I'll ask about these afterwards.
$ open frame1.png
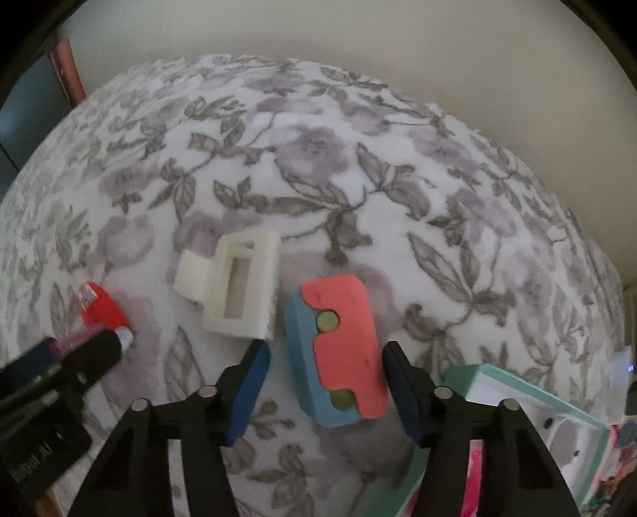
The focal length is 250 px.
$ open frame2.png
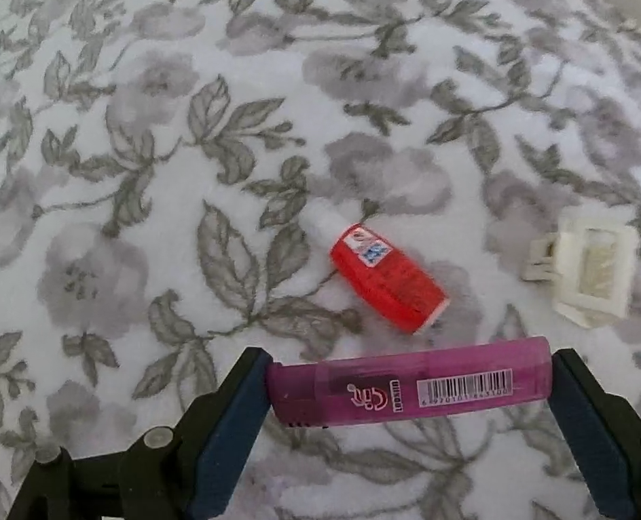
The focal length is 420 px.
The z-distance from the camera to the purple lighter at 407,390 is 10.5 centimeters.
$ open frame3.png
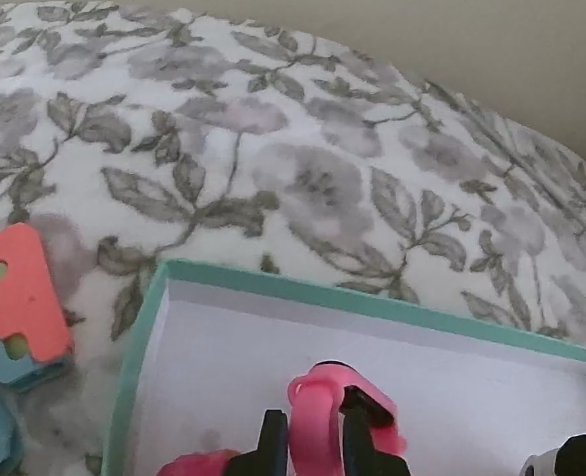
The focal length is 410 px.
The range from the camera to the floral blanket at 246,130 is 25.0 centimeters.
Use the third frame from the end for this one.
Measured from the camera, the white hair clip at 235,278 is 11.1 centimeters away.
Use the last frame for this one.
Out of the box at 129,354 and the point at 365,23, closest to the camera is the box at 129,354.
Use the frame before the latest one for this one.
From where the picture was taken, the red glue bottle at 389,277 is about 17.2 centimeters away.
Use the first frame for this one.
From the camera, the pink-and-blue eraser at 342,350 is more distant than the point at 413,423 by 4.0 centimeters.
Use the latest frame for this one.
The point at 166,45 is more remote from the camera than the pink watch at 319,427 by 17.9 centimeters.
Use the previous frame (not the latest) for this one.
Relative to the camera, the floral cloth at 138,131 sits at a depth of 22.2 centimeters.
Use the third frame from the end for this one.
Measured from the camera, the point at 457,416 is 5.9 centimeters away.
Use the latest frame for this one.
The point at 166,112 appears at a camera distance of 23.4 centimeters.
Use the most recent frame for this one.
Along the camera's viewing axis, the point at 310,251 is 20.9 centimeters out.
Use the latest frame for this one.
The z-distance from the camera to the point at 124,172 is 20.8 centimeters.
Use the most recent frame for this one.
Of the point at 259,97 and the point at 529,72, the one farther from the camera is the point at 529,72.
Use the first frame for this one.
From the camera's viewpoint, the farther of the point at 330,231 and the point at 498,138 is the point at 498,138.
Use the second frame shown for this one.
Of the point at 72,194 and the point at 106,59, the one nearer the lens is the point at 72,194.
